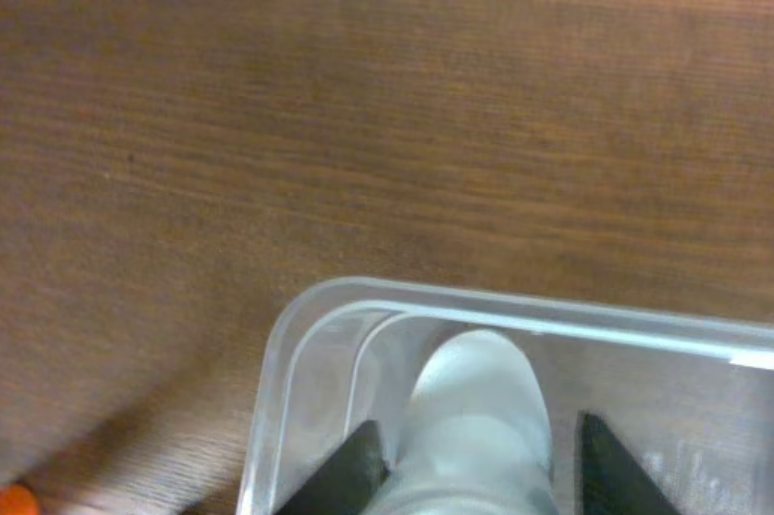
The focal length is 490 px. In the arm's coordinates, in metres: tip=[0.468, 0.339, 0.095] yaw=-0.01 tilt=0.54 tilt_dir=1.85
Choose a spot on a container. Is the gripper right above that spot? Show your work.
Container: pixel (725, 397)
Going straight down, the gripper lands at: (457, 447)
Error right in the picture ≈ 0.083 m
Error up in the picture ≈ -0.004 m
Picture right, in the arm's axes = (cos(yaw), sin(yaw)) = (cos(-0.01), sin(-0.01)) = (1.000, -0.010)
Picture up, in the arm's axes = (-sin(yaw), cos(yaw)) = (0.010, 1.000)
Move = error right × picture right + error up × picture up = 0.083 × (1.000, -0.010) + (-0.004) × (0.010, 1.000) = (0.083, -0.005) m
Target = tip + move = (0.468, 0.339) + (0.083, -0.005) = (0.551, 0.334) m
Distance to move = √(0.083² + (-0.005)²) = 0.083 m
Lined up (within 0.02 m)? 0.083 ≥ 0.02, so no
